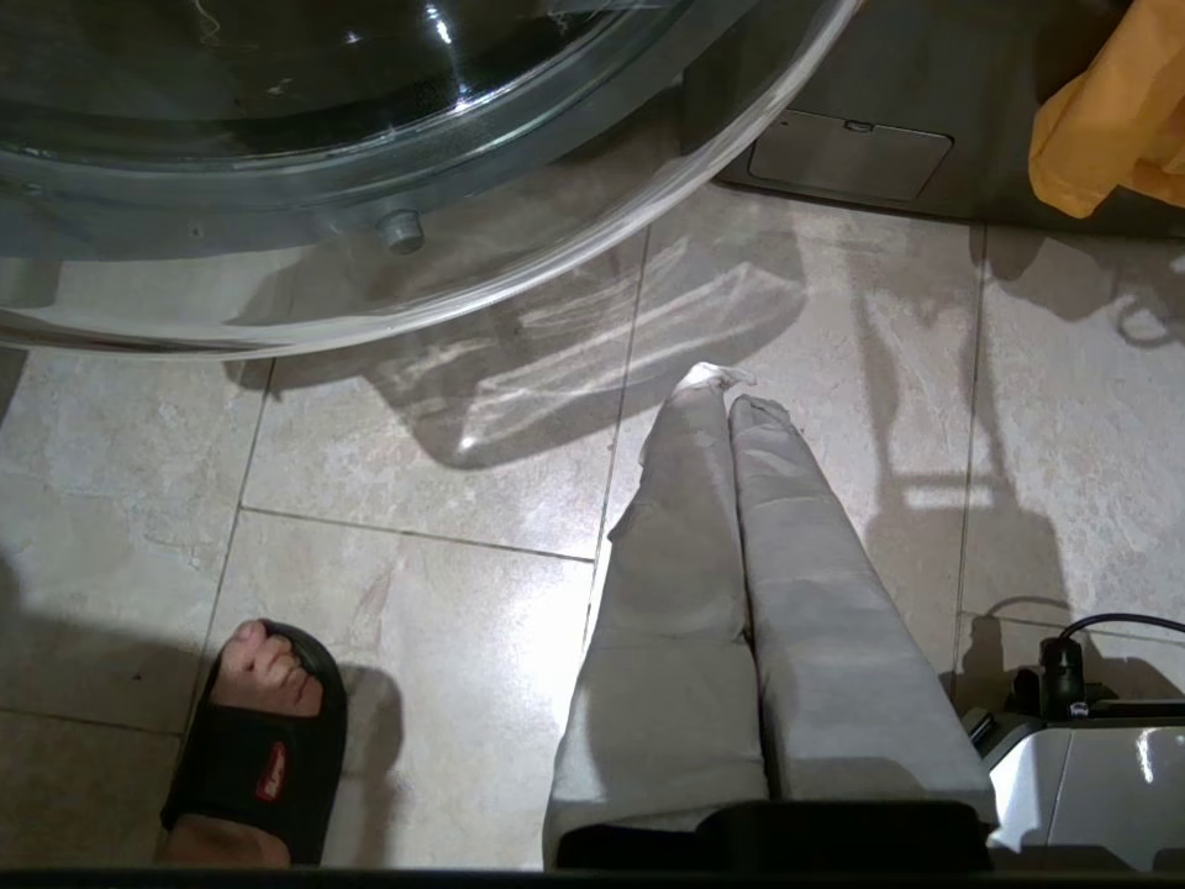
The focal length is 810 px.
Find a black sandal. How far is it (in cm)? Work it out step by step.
Position in the image: (259, 767)
Edge pixels: (194, 718), (342, 758)
Apparent size = √((342 − 194)² + (758 − 718)²) = 153 px
Actual size ≈ 12.4 cm
Distance from the camera = focal length × actual size / apparent size = 810 × 12.4 / 153 = 65.6 cm
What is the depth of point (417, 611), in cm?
73.4
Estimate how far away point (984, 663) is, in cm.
72.7
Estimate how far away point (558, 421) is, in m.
0.766
